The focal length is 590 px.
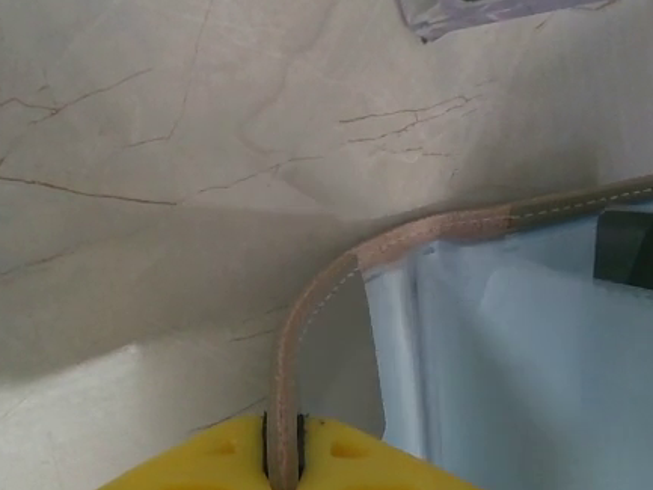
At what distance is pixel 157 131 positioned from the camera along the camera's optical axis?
10.1 cm

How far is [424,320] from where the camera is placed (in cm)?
13.3

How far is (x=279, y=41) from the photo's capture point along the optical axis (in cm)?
10.6

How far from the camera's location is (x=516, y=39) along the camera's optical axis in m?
0.130

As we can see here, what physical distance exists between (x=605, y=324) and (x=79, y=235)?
0.094 m

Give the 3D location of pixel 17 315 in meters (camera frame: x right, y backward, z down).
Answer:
(-0.054, -0.099, 0.012)

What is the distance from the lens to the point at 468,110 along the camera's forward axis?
0.130 metres

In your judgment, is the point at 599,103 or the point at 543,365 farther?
the point at 599,103

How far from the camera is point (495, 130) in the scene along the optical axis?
0.136 m

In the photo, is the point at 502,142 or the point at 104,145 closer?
the point at 104,145

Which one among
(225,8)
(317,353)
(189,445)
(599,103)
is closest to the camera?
(189,445)

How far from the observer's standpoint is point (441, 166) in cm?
13.2

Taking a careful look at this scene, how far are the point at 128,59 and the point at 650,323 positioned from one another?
0.323 feet

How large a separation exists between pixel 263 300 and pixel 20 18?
0.220 feet

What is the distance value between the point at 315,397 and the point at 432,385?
28 mm

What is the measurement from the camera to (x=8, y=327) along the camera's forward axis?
0.099 metres

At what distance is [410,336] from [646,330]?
0.047m

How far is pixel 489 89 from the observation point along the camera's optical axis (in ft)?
0.431

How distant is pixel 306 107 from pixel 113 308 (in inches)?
2.05

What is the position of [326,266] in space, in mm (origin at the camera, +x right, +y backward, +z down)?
(0, -126, 4)

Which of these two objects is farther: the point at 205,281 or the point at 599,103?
the point at 599,103

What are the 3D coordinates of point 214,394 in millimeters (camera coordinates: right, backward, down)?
(-23, -123, 31)

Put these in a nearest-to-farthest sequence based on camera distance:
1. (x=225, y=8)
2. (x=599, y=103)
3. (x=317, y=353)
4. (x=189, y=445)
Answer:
(x=189, y=445) → (x=225, y=8) → (x=317, y=353) → (x=599, y=103)
